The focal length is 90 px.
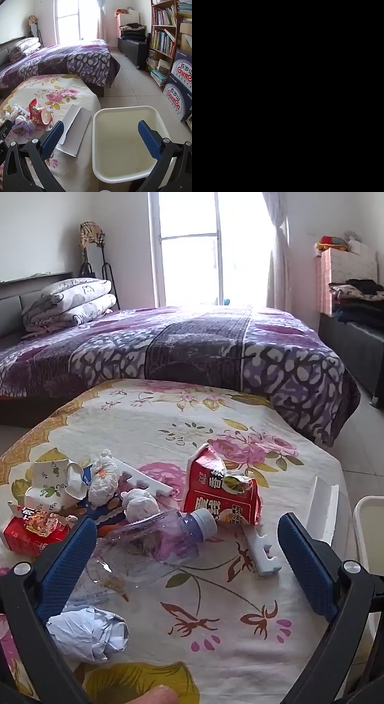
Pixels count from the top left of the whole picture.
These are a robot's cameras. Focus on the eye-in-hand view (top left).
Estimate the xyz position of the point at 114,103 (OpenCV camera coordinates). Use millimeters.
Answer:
(145, 58, 689)

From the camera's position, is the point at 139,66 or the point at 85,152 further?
the point at 139,66

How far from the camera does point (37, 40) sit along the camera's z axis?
1.486 metres

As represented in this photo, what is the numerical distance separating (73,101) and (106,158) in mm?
285

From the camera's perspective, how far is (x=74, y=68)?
56.5 centimetres

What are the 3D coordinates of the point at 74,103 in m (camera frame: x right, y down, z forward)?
(-0.079, 0.028, 0.330)

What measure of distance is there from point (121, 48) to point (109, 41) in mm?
585

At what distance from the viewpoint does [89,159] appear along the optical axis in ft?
0.595

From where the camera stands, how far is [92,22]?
1.904 m

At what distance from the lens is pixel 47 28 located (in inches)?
73.91

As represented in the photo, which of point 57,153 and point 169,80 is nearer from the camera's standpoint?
point 57,153

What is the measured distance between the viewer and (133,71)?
3.738 feet

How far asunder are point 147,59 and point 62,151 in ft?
4.195

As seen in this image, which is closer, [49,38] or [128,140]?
[128,140]

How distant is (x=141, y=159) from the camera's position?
11.68 inches

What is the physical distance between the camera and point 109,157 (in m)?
0.333

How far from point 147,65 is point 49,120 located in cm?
126.2
